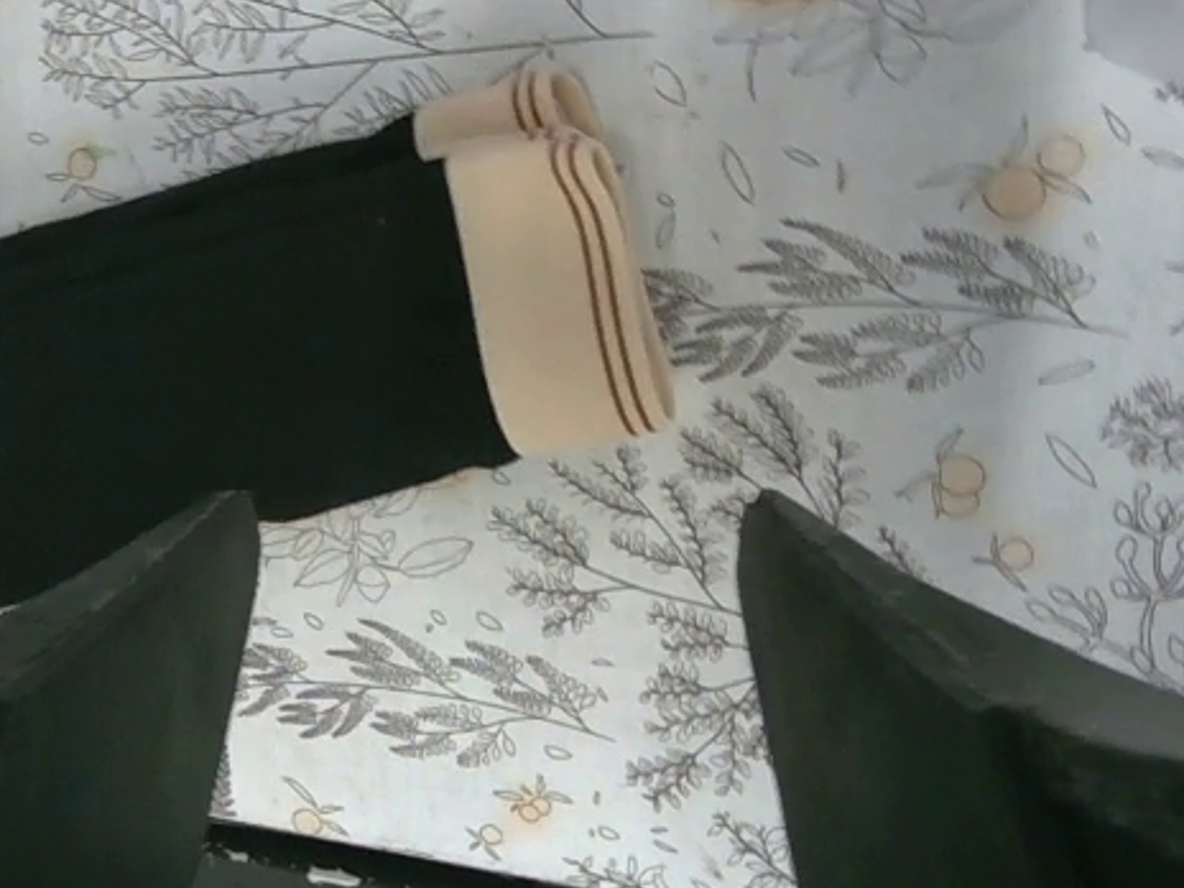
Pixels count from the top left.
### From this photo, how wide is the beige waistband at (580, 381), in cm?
about 3.4 centimetres

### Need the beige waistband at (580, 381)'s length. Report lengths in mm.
about 63 millimetres

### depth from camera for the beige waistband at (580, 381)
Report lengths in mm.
about 225 millimetres

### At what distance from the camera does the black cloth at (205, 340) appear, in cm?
about 25.3 centimetres

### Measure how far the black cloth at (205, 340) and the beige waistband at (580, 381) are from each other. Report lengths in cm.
about 8.9 centimetres

